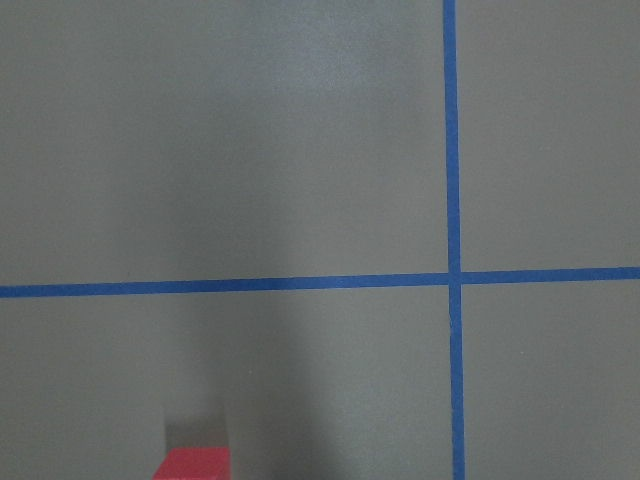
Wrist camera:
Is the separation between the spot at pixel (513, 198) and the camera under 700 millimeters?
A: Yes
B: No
A
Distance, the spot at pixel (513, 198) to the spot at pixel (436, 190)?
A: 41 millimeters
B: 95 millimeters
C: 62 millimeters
C
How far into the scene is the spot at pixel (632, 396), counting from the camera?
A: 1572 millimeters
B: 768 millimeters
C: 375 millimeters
C
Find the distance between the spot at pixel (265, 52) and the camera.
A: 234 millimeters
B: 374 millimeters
B
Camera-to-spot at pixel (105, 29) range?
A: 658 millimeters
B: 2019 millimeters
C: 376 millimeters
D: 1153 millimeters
C
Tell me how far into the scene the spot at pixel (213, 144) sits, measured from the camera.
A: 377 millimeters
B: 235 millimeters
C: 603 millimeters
A
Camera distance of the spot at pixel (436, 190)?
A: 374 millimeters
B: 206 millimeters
A
